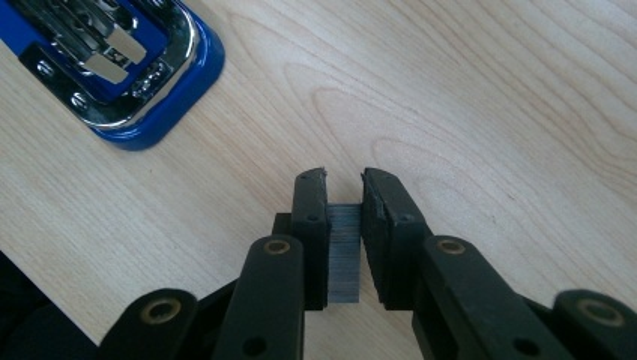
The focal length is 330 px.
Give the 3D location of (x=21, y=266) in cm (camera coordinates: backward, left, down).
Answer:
(-12.5, 11.4, 3.4)

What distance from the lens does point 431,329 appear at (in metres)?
0.066

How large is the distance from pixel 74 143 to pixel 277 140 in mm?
80

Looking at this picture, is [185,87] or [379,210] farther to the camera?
[185,87]

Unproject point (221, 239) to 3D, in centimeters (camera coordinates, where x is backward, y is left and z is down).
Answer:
(-12.3, 3.6, 2.3)

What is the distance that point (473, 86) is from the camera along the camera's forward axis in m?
0.124

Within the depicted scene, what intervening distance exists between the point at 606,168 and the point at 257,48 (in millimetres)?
139

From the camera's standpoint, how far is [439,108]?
0.405 ft

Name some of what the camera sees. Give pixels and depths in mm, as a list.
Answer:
- staple strip (344, 251): 93 mm

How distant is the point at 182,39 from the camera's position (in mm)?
112

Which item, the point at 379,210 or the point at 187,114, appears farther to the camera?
the point at 187,114

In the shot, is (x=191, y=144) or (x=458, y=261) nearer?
(x=458, y=261)

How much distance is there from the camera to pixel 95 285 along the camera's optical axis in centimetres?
12.4

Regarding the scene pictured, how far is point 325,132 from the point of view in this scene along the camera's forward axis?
12.4cm

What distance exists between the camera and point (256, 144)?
4.92 inches

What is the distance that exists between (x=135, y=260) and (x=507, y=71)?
159 mm

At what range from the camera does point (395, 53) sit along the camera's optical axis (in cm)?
12.6

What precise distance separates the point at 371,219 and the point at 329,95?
58mm
